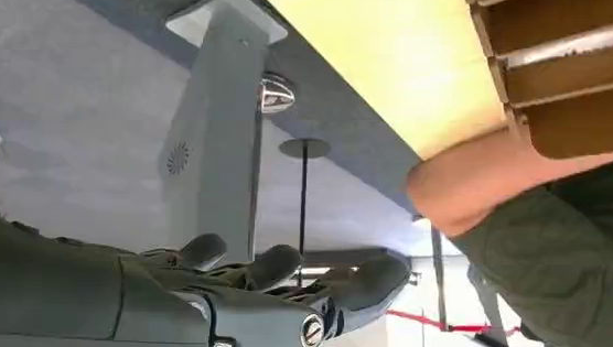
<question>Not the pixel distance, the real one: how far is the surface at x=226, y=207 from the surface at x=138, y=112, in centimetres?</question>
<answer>roughly 113.3cm</answer>
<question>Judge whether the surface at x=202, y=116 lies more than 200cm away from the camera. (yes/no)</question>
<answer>no</answer>
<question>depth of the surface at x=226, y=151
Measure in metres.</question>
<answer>roughly 1.354m</answer>
